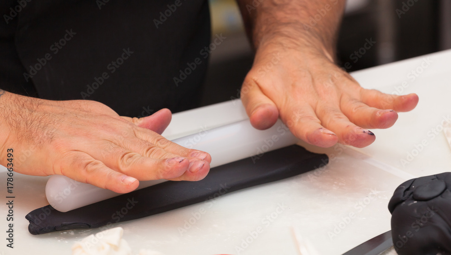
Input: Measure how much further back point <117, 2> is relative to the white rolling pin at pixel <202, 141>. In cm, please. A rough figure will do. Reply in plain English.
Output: My estimate is 18 cm.
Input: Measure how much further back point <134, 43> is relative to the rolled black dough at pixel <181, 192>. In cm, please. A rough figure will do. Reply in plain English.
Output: My estimate is 26 cm.
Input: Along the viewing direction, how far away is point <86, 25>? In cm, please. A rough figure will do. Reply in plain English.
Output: Maybe 68 cm.
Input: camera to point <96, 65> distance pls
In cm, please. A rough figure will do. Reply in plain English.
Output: 71 cm from the camera.
